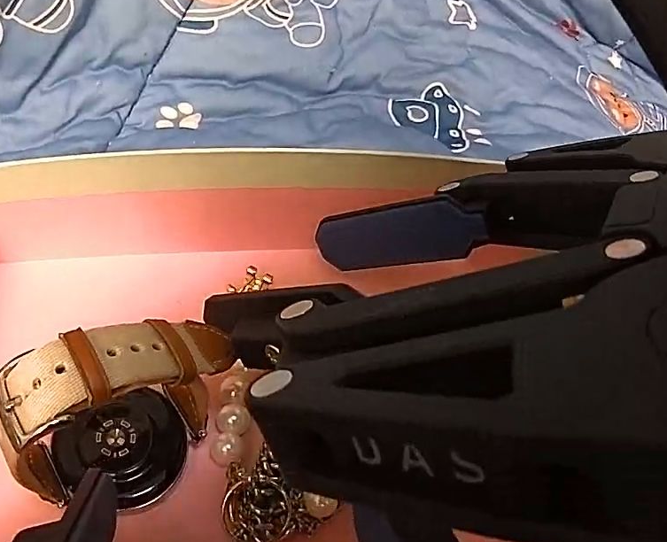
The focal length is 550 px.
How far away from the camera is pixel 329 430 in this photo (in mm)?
69

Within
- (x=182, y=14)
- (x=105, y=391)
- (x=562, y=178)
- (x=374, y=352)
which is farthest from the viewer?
(x=182, y=14)

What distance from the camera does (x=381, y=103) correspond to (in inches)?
11.13

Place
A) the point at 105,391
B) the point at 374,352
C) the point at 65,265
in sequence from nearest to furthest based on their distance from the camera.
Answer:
1. the point at 374,352
2. the point at 105,391
3. the point at 65,265

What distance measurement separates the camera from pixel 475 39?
32.1 cm

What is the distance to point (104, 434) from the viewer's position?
0.450ft

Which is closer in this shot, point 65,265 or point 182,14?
point 65,265

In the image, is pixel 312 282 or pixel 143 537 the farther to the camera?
pixel 312 282

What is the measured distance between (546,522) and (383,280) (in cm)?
15.4

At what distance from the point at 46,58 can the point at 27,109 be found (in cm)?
2.6

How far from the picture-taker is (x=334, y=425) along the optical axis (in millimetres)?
68

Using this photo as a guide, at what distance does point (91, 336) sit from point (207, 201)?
8.1cm

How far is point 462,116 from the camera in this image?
29.4 cm

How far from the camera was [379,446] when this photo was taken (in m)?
0.065

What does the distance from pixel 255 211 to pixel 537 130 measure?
0.673 ft

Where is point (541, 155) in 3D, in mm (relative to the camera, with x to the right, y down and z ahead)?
(57, -32, 137)

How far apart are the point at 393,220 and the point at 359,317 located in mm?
72

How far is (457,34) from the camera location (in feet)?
1.035

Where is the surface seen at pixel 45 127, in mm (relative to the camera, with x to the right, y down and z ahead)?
(-128, -70, 219)

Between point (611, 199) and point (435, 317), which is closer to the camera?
point (435, 317)

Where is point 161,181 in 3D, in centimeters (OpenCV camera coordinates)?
(-5.4, -3.0, 16.6)

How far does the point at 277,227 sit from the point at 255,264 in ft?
0.053

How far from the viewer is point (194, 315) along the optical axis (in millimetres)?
178
